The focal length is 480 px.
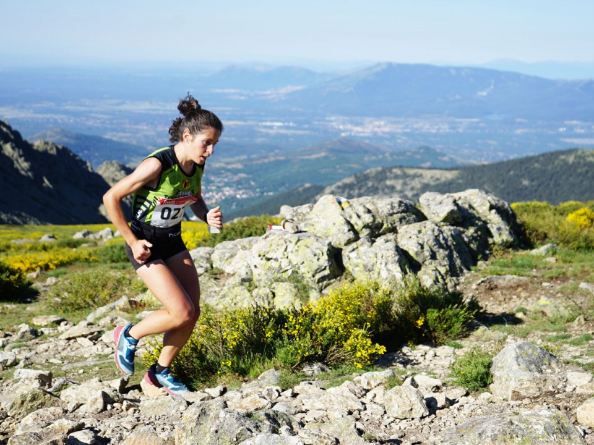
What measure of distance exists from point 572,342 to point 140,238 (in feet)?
19.9

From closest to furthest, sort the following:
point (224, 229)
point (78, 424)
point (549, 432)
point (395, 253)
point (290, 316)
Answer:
1. point (549, 432)
2. point (78, 424)
3. point (290, 316)
4. point (395, 253)
5. point (224, 229)

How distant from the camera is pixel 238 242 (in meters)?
12.5

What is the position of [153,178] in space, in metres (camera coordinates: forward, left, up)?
(4.88, 1.45, 0.45)

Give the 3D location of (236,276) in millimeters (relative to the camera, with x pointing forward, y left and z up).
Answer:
(10234, 1292, -1152)

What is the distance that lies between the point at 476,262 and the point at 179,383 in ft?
27.6

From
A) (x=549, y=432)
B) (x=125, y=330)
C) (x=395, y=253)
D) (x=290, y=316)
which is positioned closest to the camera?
(x=549, y=432)

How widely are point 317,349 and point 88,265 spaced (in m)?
11.7

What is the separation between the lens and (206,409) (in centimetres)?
441

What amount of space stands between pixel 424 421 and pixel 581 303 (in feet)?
18.3

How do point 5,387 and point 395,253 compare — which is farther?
point 395,253

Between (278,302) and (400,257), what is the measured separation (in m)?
2.66

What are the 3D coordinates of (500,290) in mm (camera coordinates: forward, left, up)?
(9932, -4243, -1415)

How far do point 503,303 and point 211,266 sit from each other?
6524 millimetres

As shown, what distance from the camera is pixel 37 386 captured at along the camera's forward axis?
18.6 ft

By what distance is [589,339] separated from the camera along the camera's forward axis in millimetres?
6861

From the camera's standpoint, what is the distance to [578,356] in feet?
20.1

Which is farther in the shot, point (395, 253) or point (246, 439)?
point (395, 253)

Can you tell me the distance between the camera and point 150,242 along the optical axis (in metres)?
5.23

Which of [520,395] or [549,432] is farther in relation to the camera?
[520,395]

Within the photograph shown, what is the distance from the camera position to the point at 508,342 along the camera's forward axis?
7.20 metres

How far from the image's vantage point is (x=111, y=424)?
4764 millimetres

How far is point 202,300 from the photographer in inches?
392
